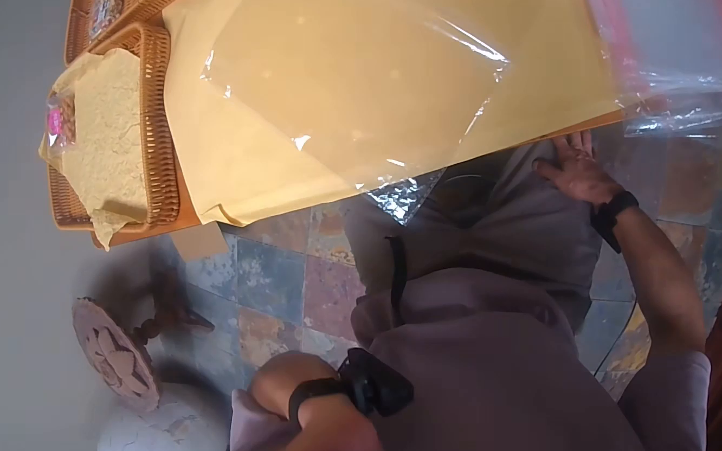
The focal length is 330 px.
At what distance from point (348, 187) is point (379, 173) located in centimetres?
3.1

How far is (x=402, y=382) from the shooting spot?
0.755ft

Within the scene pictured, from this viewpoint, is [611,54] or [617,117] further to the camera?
[617,117]

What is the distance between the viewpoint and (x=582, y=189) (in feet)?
1.299

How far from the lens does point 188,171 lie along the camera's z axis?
1.038 ft

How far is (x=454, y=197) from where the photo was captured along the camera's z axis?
0.983 m

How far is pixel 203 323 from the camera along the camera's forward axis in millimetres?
1356

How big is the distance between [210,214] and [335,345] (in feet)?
3.277

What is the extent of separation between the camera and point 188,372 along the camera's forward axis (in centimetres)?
146.3

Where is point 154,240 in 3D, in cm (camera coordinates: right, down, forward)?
(-94.5, 9.6, 132.4)

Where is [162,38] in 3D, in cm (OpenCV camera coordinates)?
(-23.6, -21.0, 29.3)

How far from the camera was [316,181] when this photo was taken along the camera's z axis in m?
0.291

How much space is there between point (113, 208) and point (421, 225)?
458mm

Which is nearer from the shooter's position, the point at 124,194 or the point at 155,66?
the point at 155,66

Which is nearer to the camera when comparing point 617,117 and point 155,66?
point 617,117

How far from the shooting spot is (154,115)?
0.300 m

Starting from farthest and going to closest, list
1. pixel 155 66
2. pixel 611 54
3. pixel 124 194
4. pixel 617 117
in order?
pixel 124 194 > pixel 155 66 > pixel 617 117 > pixel 611 54

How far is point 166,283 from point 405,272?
134.4 cm

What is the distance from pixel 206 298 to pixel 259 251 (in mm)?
410

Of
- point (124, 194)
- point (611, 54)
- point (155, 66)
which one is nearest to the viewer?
point (611, 54)

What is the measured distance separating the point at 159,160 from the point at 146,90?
0.261 feet

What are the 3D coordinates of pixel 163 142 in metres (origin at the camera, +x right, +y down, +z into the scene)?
(-0.223, -0.087, 0.319)

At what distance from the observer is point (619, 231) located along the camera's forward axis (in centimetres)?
33.8
